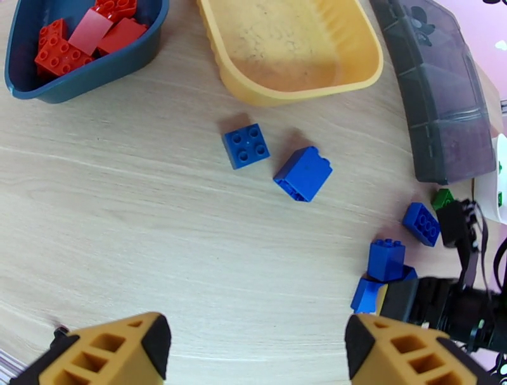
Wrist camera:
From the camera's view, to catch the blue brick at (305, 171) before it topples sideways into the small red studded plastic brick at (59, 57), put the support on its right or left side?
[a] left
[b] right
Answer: [a] left
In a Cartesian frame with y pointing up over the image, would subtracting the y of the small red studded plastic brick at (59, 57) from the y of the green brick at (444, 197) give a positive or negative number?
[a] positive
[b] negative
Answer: [b] negative
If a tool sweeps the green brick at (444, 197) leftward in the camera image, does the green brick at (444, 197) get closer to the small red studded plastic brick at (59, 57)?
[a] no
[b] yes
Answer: [b] yes
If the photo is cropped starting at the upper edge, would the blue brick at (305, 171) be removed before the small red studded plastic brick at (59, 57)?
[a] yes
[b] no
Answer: [b] no
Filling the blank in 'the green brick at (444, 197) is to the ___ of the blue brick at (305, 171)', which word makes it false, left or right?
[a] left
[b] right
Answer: [a] left
